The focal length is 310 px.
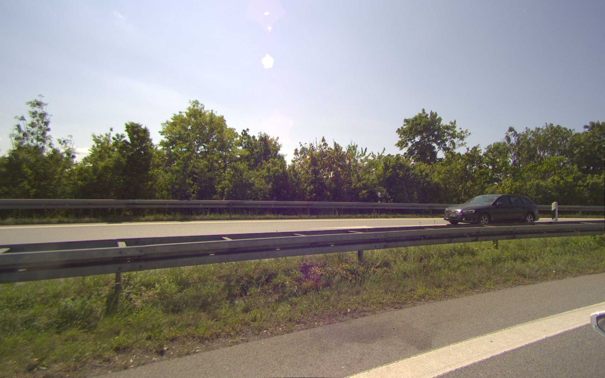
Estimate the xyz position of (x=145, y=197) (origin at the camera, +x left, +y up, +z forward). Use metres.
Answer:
(7.28, -0.25, 14.18)

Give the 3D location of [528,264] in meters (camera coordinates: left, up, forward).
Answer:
(-4.27, -1.34, 5.93)

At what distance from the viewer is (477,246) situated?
24.7 feet

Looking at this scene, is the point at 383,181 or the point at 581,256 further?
the point at 383,181

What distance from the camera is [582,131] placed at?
35.0 meters

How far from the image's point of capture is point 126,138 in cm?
1420

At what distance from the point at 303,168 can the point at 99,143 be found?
37.2 feet

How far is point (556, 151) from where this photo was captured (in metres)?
33.3

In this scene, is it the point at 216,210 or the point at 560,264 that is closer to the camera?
the point at 560,264

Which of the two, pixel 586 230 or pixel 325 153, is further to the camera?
pixel 325 153

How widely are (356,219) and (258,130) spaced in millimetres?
14663

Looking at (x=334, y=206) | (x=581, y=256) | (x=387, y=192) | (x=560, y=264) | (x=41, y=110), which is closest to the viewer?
(x=560, y=264)

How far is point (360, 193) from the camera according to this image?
19.3 m

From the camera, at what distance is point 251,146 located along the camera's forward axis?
22936mm

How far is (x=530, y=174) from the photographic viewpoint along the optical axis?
90.1 feet

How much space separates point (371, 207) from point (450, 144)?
17153 mm

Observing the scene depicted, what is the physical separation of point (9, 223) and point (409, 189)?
19.2 meters

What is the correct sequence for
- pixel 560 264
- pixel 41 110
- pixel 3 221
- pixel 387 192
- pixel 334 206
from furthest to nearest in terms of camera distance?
pixel 387 192
pixel 334 206
pixel 41 110
pixel 3 221
pixel 560 264

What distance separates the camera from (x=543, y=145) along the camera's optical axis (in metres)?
33.6

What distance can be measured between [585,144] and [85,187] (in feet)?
159

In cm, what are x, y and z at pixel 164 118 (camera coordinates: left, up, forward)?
(959, 473, 2114)

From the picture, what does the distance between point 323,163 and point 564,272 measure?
15369mm

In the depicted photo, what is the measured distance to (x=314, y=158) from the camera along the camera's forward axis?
67.1 feet
